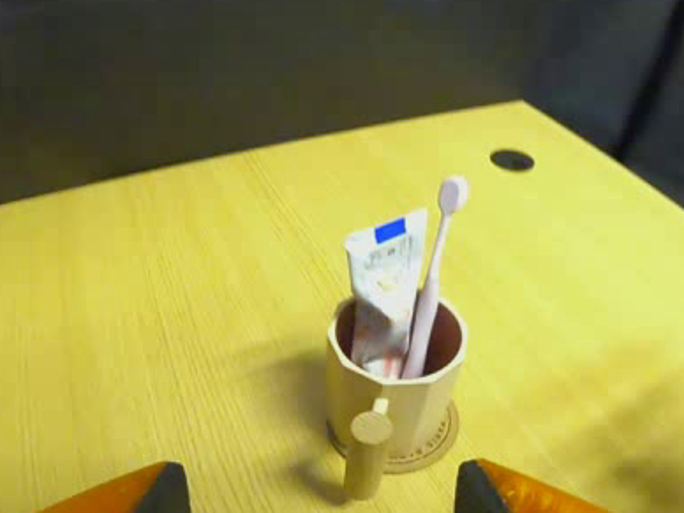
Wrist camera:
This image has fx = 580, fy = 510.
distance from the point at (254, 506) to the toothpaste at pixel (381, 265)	19.7 centimeters
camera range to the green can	Green can not visible
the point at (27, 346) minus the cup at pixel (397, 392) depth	11.7 centimeters
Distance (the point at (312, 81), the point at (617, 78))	47.7 centimeters
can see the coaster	True
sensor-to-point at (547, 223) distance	57.4 centimeters
